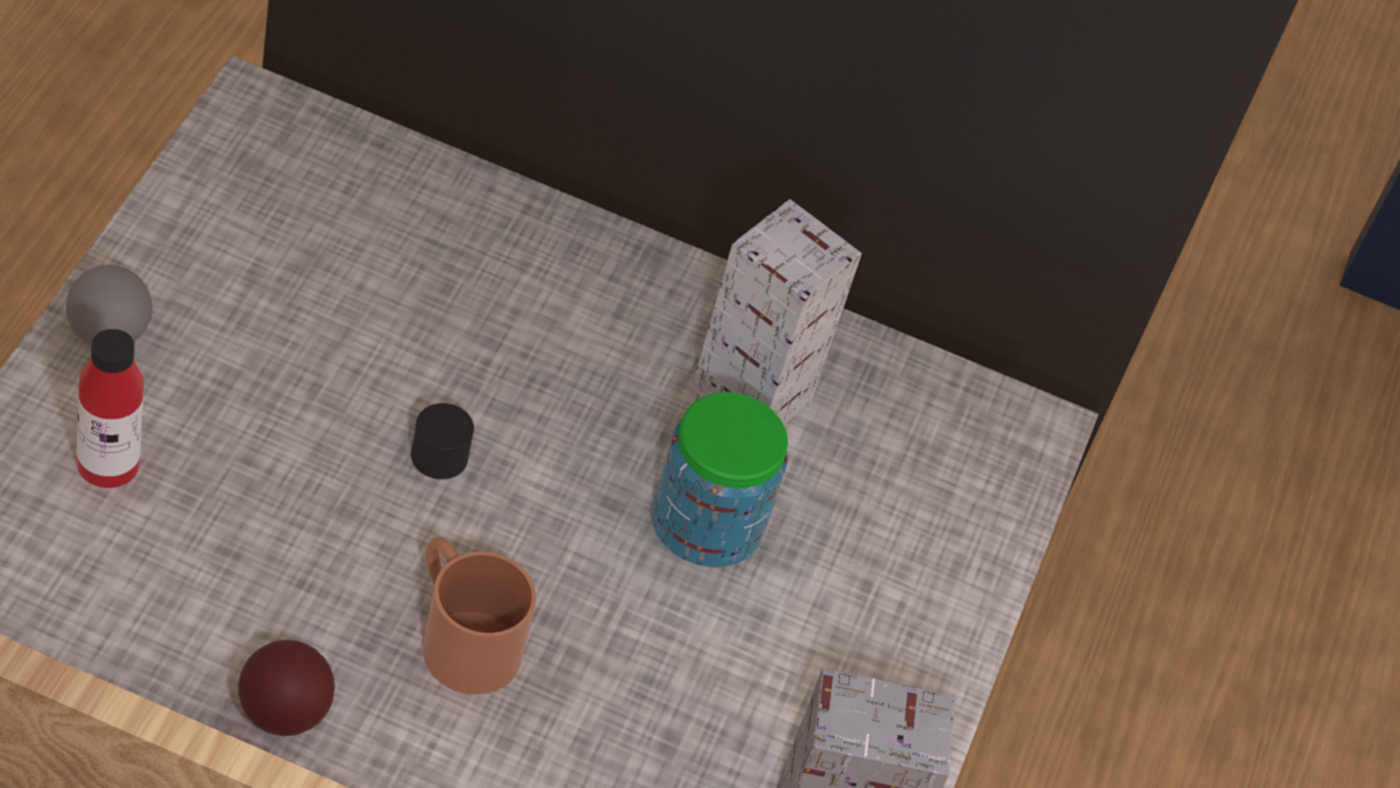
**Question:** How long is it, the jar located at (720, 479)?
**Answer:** Around 13 centimetres

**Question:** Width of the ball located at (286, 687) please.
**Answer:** Around 7 centimetres

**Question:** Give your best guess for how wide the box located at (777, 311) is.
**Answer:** Around 10 centimetres

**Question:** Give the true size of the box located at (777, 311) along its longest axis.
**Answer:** Around 15 centimetres

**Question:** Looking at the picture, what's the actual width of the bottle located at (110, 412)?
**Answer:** Around 5 centimetres

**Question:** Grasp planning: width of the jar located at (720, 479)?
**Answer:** Around 9 centimetres

